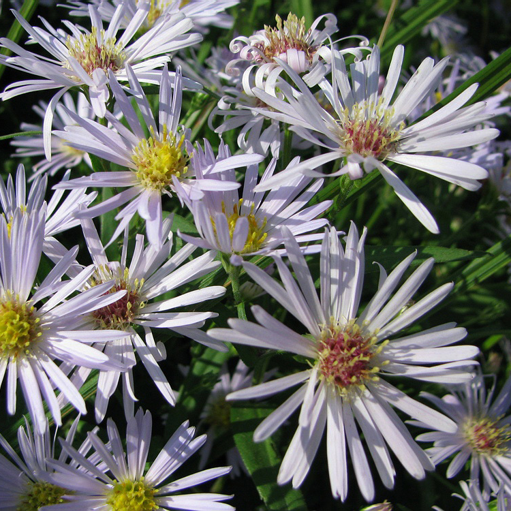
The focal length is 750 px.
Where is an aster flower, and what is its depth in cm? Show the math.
Location: (351, 362)
Endpoints: (326, 231), (373, 497)
Size in pixels = √((373 − 326)² + (497 − 231)²) = 270 px
Physical size ≈ 3.3 cm
Depth = focal length × physical size ÷ size in pixels = 750 × 3.3 ÷ 270 = 9.2 cm
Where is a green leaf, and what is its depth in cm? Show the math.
Location: (422, 255)
Endpoints: (365, 257), (485, 252)
Size in pixels = √((485 − 365)² + (257 − 252)²) = 120 px
Physical size ≈ 1.7 cm
Depth = focal length × physical size ÷ size in pixels = 750 × 1.7 ÷ 120 = 10.6 cm
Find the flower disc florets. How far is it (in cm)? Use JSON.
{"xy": [347, 355], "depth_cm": 9.4}
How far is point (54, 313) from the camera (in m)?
0.09
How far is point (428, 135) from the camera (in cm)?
10.2
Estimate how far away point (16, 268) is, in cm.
9.3
